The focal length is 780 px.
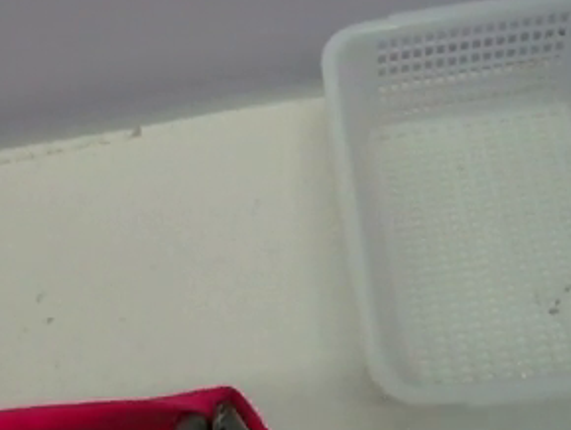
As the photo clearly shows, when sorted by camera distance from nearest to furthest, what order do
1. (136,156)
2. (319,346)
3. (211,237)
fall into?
(319,346)
(211,237)
(136,156)

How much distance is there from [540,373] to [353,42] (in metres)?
0.319

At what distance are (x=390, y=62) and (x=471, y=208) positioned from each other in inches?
5.83

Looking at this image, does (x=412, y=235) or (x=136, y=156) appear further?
(x=136, y=156)

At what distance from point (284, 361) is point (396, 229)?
0.158 metres

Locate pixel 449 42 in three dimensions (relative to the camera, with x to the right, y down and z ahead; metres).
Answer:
(0.142, -0.148, 0.712)

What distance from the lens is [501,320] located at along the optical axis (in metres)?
0.653

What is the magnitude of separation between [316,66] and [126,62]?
0.621ft

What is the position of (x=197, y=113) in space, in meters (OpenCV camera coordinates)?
(-0.090, -0.102, 0.805)

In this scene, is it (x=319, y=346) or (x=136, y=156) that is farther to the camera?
(x=136, y=156)

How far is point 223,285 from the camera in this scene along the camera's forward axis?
0.696 m

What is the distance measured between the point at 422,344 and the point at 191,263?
219 millimetres

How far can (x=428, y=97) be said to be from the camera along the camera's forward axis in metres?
0.756

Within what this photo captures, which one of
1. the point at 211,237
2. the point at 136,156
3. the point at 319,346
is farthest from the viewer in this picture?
the point at 136,156

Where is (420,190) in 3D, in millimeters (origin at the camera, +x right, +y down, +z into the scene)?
(122, -21, 726)

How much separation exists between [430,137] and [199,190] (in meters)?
0.223

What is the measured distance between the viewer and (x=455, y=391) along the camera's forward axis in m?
0.526

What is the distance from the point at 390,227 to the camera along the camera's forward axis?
2.320 feet

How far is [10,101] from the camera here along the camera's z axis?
79.5 centimetres

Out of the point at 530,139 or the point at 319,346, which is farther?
the point at 530,139

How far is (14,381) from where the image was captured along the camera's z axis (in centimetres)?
66.3

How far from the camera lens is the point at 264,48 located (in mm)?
785

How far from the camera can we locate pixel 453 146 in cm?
74.7
